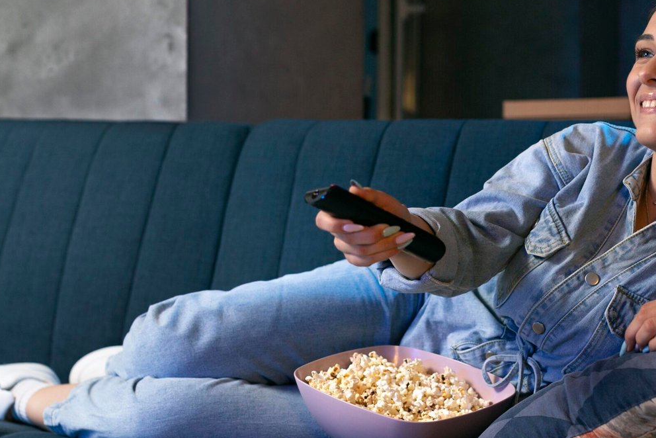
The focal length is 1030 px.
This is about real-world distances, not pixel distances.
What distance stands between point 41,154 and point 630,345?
1573 mm

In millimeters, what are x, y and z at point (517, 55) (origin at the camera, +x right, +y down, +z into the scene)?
(935, -809, 4995)

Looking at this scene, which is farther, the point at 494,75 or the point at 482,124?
the point at 494,75

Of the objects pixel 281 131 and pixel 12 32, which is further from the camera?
pixel 12 32

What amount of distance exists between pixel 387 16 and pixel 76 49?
1.92m

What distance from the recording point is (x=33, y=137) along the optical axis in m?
2.42

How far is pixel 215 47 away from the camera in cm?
323

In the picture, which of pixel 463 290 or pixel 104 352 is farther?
pixel 104 352

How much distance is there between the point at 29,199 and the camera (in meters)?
2.35

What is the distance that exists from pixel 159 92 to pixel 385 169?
1255mm

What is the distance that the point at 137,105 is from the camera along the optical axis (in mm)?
3107

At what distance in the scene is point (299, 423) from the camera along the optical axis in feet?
5.02

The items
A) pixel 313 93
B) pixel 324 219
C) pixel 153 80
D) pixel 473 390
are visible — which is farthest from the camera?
pixel 313 93

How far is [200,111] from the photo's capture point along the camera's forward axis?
3.18 metres

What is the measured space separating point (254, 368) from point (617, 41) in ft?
13.6

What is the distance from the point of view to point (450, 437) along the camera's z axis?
4.48 feet

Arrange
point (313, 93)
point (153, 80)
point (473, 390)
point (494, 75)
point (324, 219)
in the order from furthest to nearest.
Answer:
point (494, 75), point (313, 93), point (153, 80), point (473, 390), point (324, 219)

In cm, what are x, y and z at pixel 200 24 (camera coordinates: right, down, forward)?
(-39, -59, 315)

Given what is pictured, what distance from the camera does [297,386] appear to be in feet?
5.16

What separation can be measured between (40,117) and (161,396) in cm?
192

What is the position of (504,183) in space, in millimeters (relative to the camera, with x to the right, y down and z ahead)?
(275, -55, 1582)

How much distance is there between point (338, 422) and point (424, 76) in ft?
13.3

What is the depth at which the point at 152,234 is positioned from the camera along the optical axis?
2.21 metres
